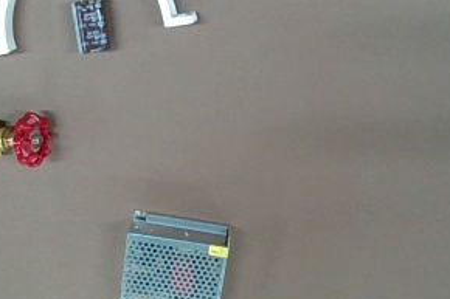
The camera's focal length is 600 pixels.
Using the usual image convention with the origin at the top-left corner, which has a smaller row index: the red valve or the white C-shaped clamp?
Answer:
the white C-shaped clamp
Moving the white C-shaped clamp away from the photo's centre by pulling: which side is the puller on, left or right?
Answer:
left
